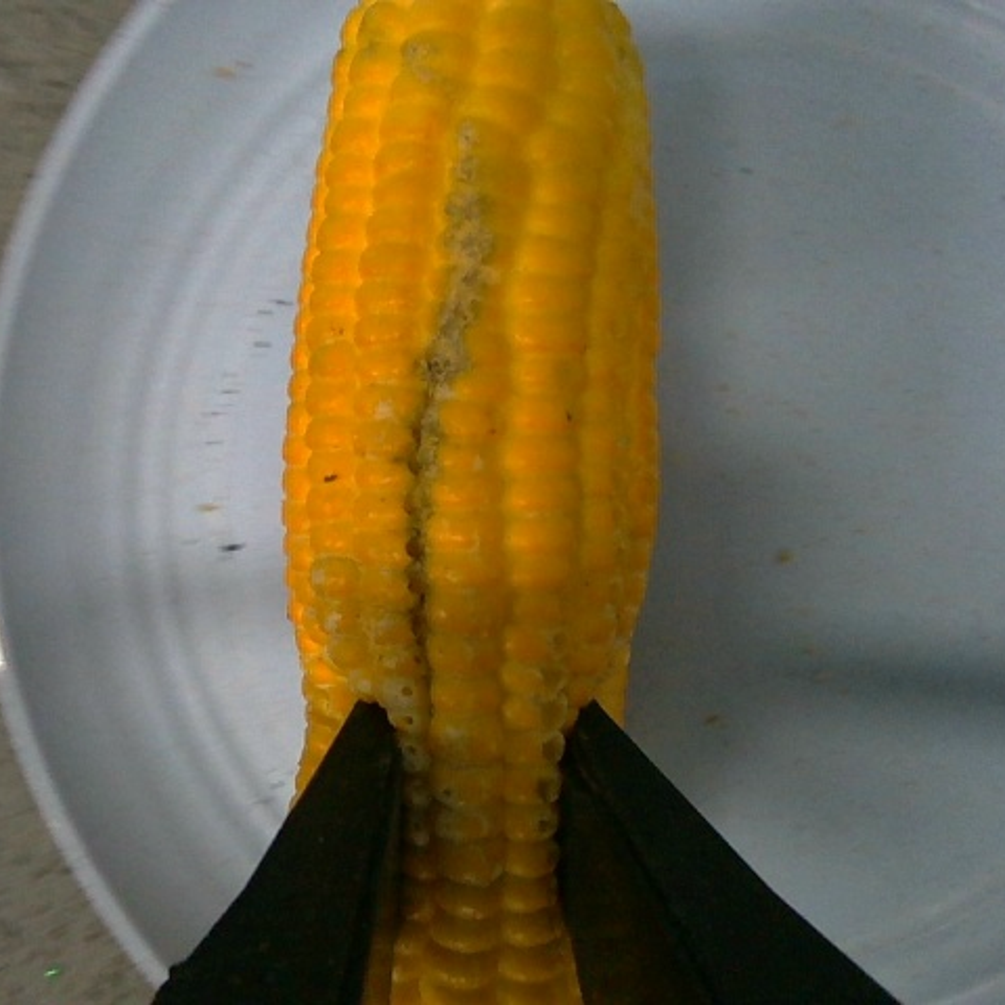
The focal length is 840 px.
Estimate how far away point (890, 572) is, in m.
0.129
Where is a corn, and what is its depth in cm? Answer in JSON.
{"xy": [470, 511], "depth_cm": 8.5}
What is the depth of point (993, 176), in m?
0.121
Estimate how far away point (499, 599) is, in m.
0.085
